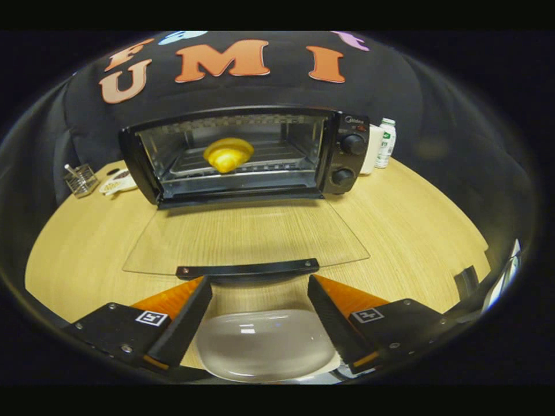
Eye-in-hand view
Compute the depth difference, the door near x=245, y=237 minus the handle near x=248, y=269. 101 millimetres
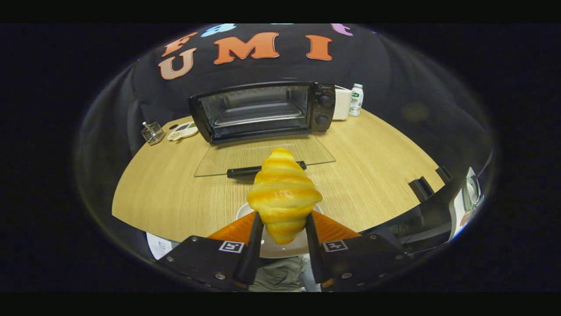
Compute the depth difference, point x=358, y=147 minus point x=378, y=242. 325 millimetres
